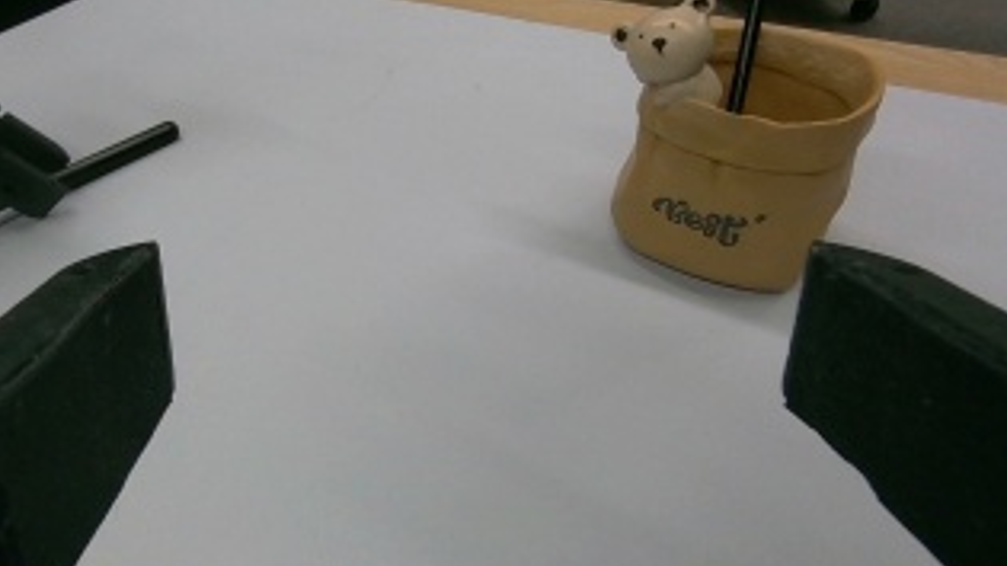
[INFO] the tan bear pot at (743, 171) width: 75 millimeters
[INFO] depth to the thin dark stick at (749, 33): 259 millimeters
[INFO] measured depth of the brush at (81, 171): 379 millimeters
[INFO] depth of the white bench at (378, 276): 297 millimeters
